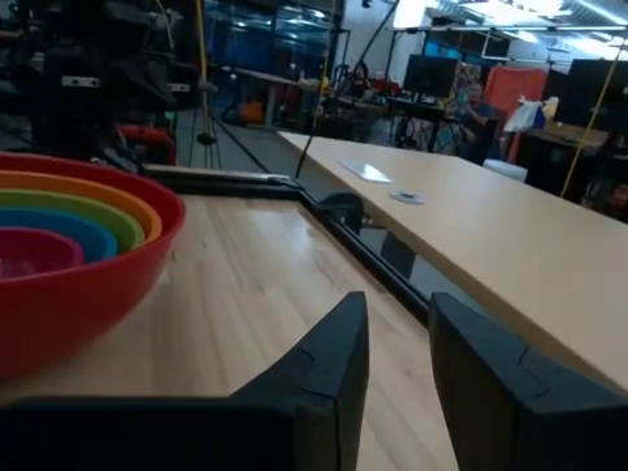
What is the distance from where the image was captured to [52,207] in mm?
403

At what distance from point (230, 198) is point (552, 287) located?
1.781ft

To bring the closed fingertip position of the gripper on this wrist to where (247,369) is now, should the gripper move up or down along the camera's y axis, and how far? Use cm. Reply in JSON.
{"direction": "down", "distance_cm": 9.1}

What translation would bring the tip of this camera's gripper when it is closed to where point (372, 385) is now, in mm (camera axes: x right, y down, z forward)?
(29, 108, 247)

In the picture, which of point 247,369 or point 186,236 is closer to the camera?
point 247,369

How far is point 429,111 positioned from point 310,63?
1.83 meters

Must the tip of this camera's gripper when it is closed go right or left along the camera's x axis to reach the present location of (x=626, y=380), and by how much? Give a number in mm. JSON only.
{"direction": "right", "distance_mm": 252}

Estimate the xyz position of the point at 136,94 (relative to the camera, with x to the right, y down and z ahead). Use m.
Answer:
(-0.213, -0.170, 0.533)

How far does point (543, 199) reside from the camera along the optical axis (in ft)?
3.57

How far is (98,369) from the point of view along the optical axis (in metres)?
0.33

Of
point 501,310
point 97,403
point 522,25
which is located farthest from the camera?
point 522,25

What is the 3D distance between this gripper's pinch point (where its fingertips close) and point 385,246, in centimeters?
55.5

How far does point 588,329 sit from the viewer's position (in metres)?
0.42

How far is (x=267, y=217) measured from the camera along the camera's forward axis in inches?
28.05

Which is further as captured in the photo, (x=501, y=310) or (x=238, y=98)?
(x=238, y=98)

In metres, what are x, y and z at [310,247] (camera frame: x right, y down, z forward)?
(-0.003, 0.018, 0.619)

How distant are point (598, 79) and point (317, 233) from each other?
2205 mm

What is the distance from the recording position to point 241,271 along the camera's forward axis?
515 mm

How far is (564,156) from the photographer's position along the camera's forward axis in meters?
2.36

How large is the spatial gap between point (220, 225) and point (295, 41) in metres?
4.86

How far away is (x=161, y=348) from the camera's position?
36.2 cm

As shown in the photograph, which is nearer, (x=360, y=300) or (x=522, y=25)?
(x=360, y=300)

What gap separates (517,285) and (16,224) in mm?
525

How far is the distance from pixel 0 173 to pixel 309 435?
459 mm

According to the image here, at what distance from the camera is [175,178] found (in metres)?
0.79

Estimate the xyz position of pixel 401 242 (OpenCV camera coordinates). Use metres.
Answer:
(0.140, 0.011, 0.667)

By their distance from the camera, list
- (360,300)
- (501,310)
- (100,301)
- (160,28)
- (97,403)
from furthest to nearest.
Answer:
(160,28)
(501,310)
(100,301)
(360,300)
(97,403)
